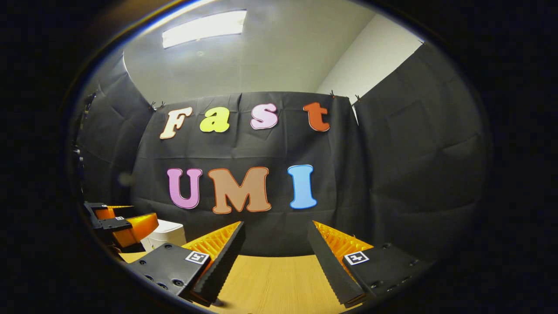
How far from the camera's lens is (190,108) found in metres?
0.94

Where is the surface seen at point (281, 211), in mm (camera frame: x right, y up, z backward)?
(33, -247, -738)

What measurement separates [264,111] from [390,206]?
1.06m

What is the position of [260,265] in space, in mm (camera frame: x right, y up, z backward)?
(-78, -550, -580)

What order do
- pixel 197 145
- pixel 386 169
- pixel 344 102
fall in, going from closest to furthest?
pixel 386 169 < pixel 197 145 < pixel 344 102

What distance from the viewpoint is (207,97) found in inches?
39.34

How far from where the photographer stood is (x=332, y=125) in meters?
0.91

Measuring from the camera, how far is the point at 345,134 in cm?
87.3

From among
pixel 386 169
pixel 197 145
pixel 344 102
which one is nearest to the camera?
pixel 386 169

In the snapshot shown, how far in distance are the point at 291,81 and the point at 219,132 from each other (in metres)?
1.82

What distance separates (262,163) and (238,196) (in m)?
0.25

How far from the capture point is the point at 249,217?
2.391ft

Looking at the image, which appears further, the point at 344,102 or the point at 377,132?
the point at 344,102

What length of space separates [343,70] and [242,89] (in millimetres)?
1586

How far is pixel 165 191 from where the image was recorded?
745 mm

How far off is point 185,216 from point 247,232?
41.8 cm

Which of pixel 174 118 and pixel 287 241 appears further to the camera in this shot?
pixel 174 118

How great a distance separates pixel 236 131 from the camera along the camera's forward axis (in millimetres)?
886

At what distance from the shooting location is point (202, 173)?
2.574ft

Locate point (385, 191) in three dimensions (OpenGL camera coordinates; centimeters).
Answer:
(63.8, -13.8, -64.8)

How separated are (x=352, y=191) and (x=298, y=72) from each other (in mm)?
2090

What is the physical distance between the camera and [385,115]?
26.99 inches

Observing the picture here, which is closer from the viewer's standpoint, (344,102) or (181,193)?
(181,193)
